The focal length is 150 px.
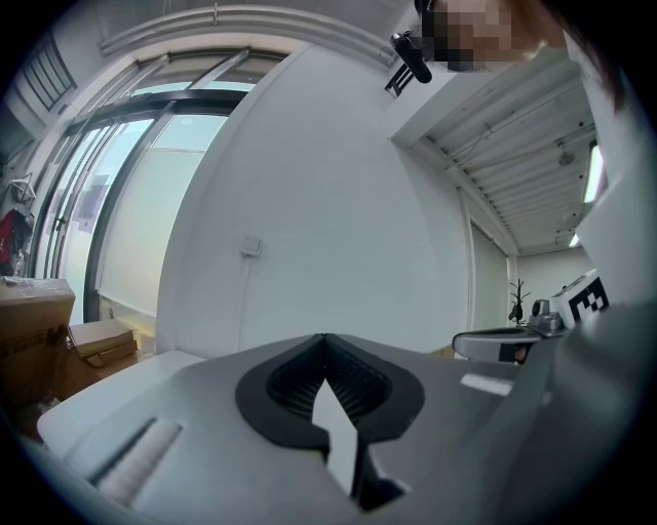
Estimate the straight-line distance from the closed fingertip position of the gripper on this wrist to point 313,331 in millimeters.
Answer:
620

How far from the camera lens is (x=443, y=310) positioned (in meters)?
1.001

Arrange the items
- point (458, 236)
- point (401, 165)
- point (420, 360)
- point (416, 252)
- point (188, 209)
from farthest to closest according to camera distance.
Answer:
point (458, 236)
point (401, 165)
point (416, 252)
point (188, 209)
point (420, 360)

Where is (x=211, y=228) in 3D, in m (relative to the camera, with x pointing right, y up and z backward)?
(-0.492, 0.130, -0.578)

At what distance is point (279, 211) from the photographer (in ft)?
2.266

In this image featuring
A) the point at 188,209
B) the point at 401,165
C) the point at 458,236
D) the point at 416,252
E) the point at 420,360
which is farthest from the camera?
the point at 458,236

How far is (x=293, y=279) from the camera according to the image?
0.669 meters

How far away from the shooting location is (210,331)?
0.516m

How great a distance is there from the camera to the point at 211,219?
0.581 metres

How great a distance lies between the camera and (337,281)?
28.88 inches

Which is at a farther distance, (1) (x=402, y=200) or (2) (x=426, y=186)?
(2) (x=426, y=186)

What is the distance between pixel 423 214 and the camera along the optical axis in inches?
41.91

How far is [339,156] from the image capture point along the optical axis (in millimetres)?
862

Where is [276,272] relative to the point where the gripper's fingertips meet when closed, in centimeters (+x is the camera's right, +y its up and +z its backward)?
(-21.9, -0.9, -54.1)

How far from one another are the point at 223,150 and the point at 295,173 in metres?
0.410

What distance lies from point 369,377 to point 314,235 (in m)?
0.692

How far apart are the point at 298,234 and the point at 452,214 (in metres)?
1.558

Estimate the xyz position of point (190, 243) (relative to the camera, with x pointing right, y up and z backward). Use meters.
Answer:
(-0.574, 0.061, -0.534)

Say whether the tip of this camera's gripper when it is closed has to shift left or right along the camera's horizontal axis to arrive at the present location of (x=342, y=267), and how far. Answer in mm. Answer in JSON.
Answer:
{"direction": "right", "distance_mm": 76}

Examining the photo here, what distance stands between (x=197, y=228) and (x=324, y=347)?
0.742 metres

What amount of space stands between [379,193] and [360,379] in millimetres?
1035

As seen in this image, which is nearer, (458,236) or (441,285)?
(441,285)

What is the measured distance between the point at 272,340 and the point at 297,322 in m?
0.134

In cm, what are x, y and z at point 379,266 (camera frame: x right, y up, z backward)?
(30.2, -4.6, -83.2)

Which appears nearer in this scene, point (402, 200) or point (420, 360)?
point (420, 360)

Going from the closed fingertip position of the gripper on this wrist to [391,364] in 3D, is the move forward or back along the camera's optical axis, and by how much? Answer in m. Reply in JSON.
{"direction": "back", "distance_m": 0.046}

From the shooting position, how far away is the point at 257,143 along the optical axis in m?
0.695
